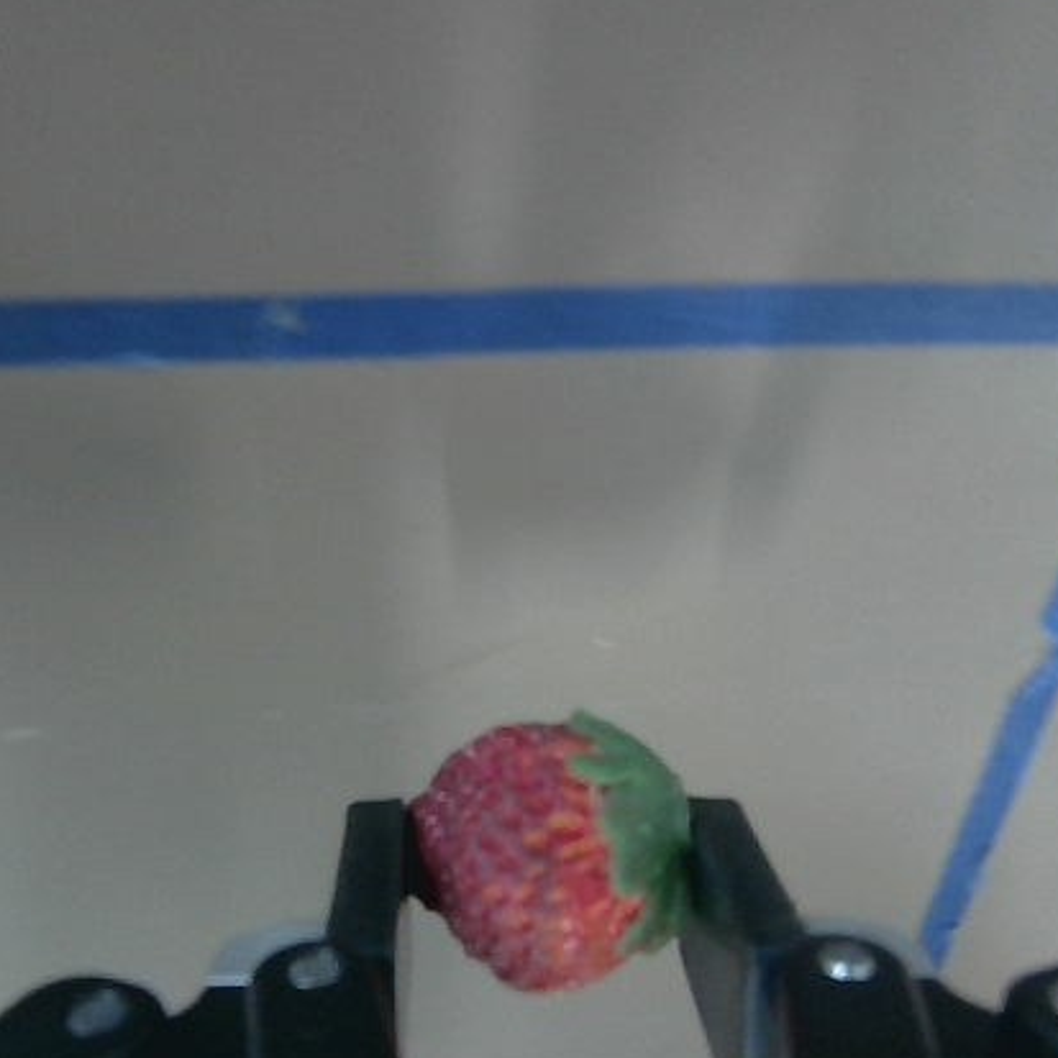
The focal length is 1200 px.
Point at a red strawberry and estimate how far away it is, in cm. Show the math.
Position in the image: (552, 826)
Edges: (527, 723), (591, 979)
Size in pixels = √((591 − 527)² + (979 − 723)²) = 264 px
True size ≈ 3.0 cm
Depth = focal length × true size ÷ size in pixels = 1200 × 3.0 ÷ 264 = 13.6 cm
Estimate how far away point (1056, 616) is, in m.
0.218
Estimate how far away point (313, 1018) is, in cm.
10.2
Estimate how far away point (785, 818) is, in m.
0.241
